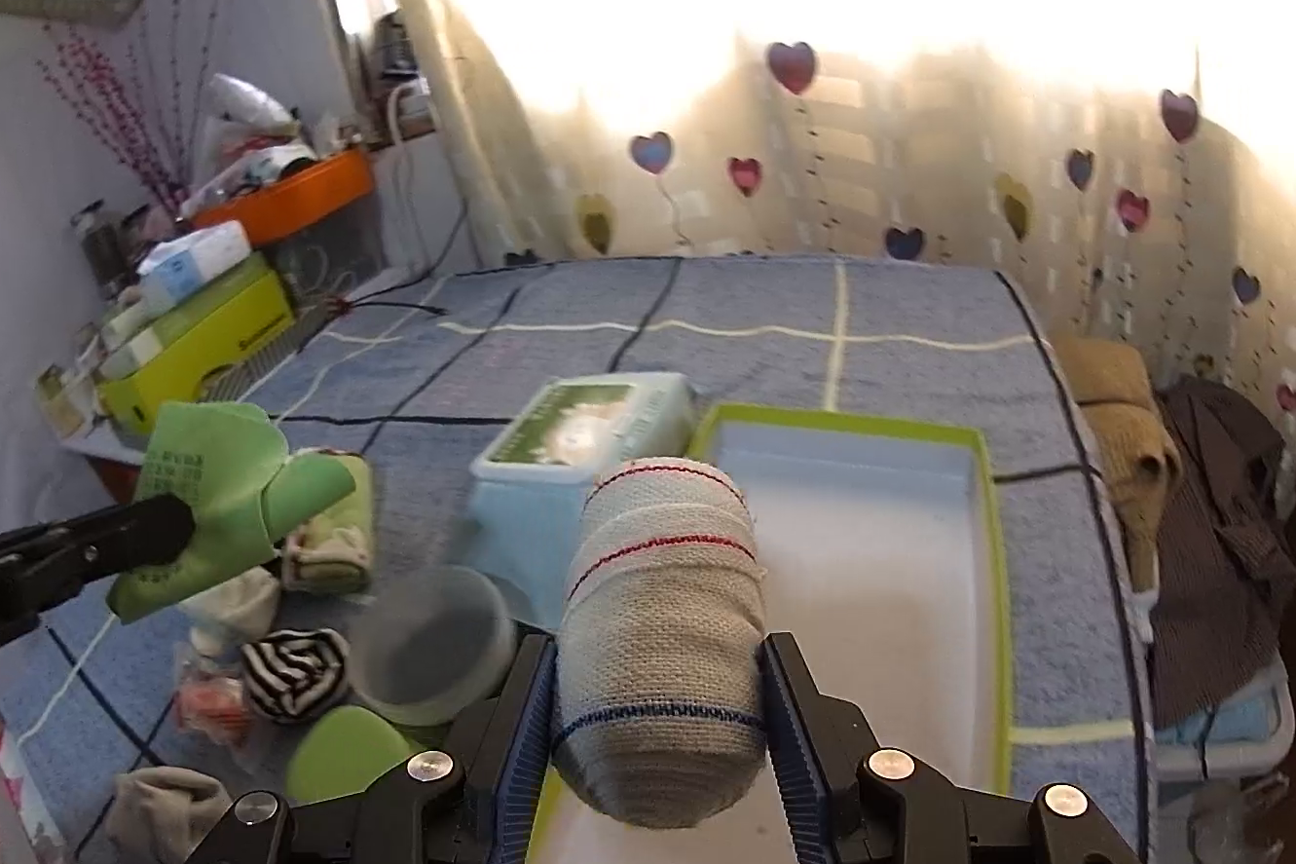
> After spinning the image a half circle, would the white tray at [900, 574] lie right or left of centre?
left
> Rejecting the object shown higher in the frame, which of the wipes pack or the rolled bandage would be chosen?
the rolled bandage
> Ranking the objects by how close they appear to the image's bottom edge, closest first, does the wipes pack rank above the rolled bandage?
no
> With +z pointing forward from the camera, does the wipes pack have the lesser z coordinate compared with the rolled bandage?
no
